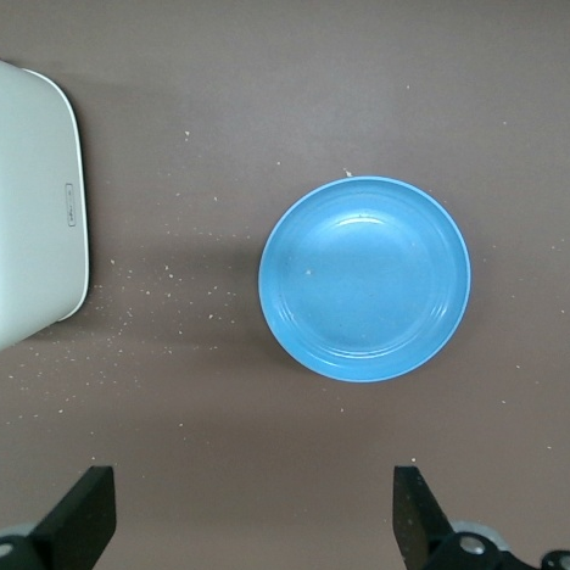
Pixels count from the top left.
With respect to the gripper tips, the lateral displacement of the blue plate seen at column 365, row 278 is 8.8cm to the right.
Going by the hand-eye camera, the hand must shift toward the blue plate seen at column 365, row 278 up.
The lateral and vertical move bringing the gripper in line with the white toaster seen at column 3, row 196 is 18.0cm to the left and 11.7cm up.
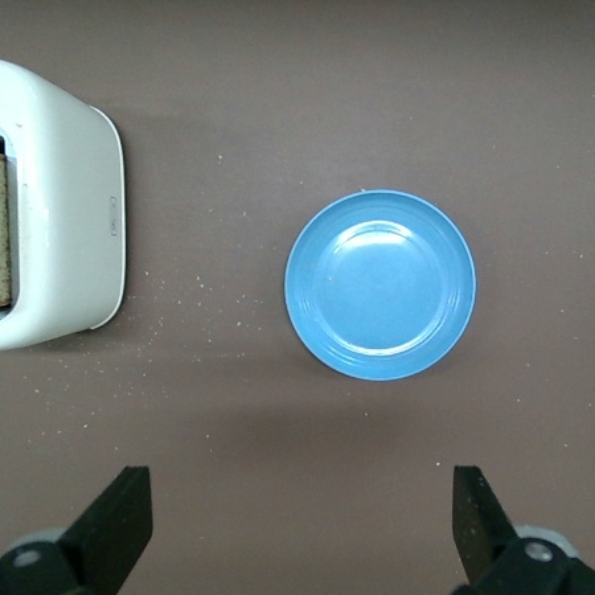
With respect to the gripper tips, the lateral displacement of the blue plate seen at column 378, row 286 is 5.5cm to the right.
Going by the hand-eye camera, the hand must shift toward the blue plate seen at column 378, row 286 up.
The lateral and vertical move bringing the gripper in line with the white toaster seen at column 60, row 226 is 20.4cm to the left and 8.6cm up.
